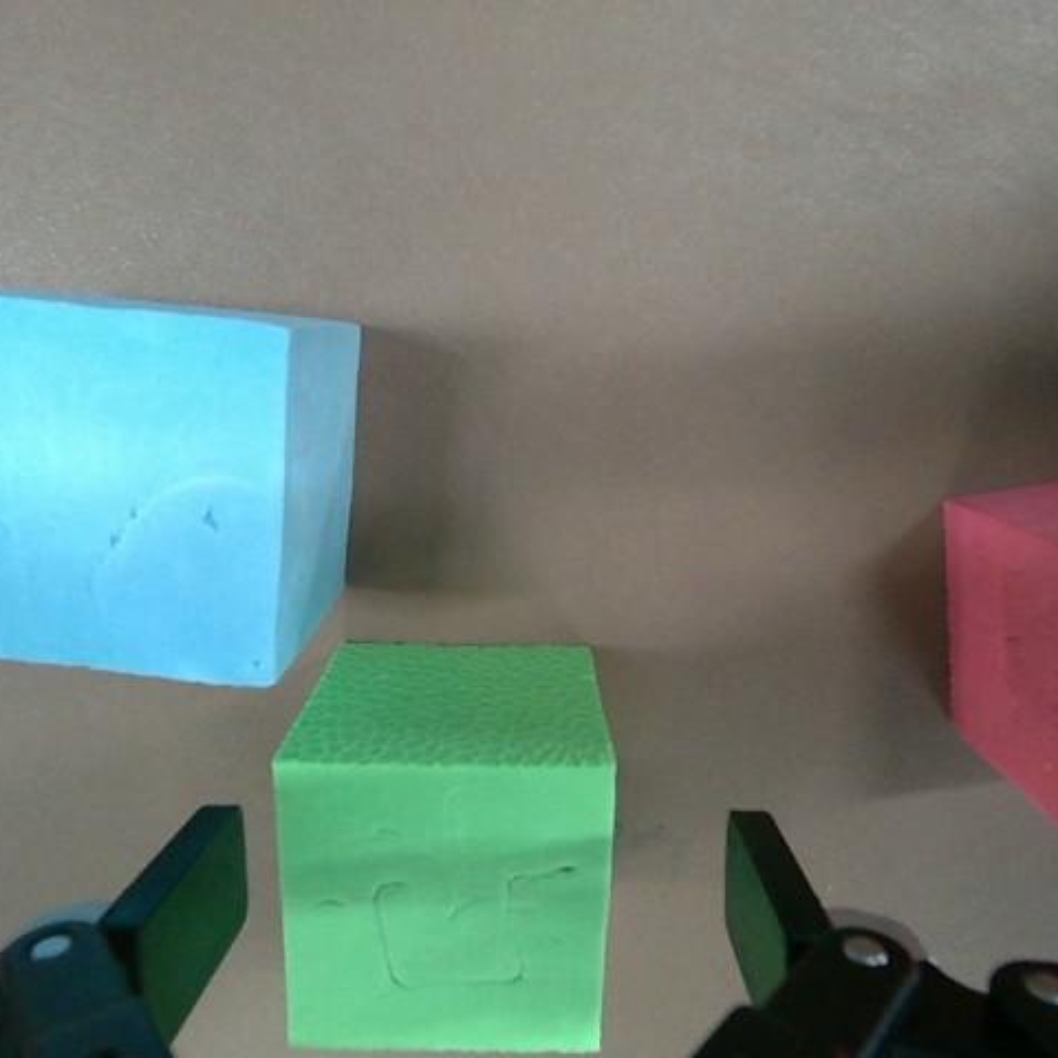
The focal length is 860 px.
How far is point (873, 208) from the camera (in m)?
0.18
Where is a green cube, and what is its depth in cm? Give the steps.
Location: (446, 772)
Opposite edges: (278, 847), (611, 847)
Apparent size = 611 − 278 = 333 px
Physical size ≈ 5.9 cm
Distance = focal length × physical size ÷ apparent size = 860 × 5.9 ÷ 333 = 15.2 cm
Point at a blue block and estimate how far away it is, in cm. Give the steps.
Location: (131, 463)
Opposite edges: (106, 668), (134, 303)
Apparent size = √((134 − 106)² + (668 − 303)²) = 366 px
Physical size ≈ 6.0 cm
Distance = focal length × physical size ÷ apparent size = 860 × 6.0 ÷ 366 = 14.1 cm
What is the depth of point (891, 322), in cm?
18.8
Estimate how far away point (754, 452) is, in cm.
19.4
